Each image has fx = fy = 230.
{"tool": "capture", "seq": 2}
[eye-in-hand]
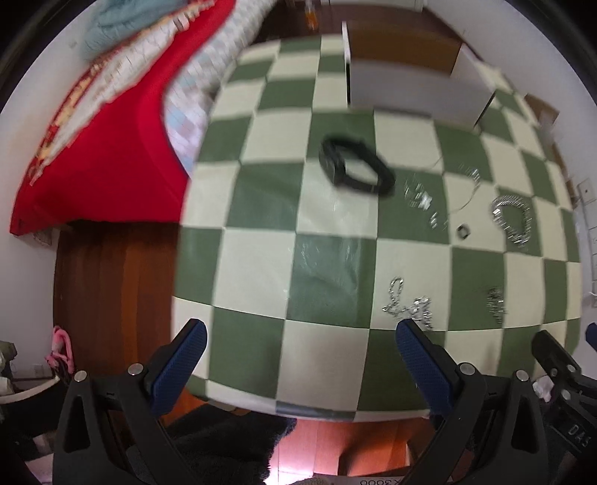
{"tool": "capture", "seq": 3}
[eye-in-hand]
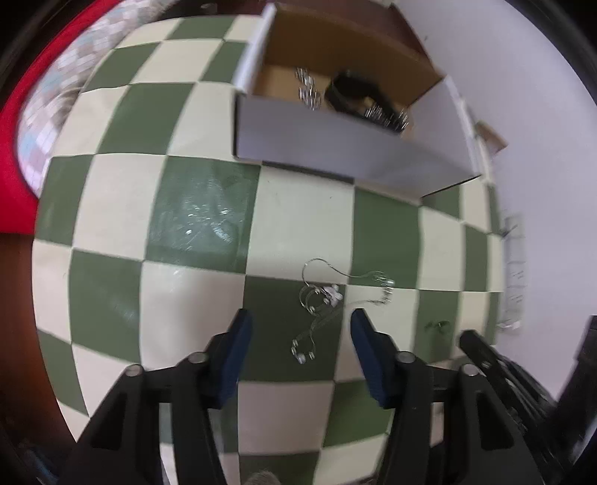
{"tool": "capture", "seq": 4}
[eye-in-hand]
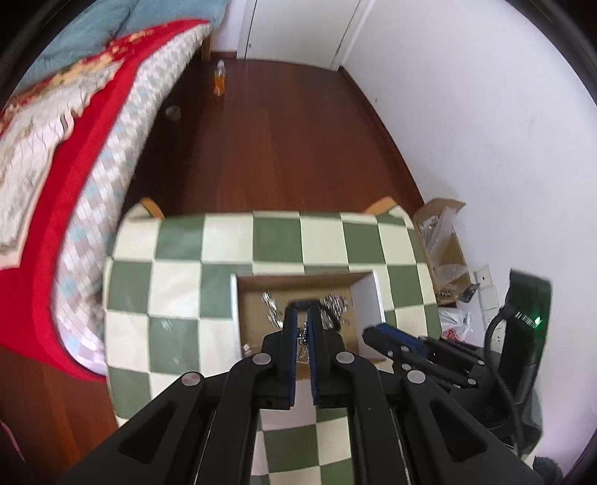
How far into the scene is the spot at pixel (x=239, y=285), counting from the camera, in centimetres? 27.4
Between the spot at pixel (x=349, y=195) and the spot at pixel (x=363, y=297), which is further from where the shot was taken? spot at pixel (x=349, y=195)
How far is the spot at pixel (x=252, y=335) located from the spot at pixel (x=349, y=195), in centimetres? 88.0
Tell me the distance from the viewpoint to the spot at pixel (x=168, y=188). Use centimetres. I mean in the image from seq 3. 13.6
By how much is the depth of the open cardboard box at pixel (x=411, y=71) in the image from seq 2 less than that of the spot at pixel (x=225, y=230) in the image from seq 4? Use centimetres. 17.6
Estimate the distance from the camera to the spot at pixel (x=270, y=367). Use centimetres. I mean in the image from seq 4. 7.2
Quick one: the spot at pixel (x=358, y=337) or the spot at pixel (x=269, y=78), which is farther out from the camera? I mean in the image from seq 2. spot at pixel (x=269, y=78)
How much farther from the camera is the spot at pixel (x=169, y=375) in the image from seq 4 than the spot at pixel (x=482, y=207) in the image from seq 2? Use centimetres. 5.1
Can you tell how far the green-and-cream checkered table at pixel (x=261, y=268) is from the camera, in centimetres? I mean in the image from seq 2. 20.9
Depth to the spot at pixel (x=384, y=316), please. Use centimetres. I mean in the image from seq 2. 18.2
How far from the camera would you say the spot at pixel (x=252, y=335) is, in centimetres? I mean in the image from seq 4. 28.5
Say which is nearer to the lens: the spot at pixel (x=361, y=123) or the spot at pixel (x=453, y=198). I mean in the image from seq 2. spot at pixel (x=453, y=198)
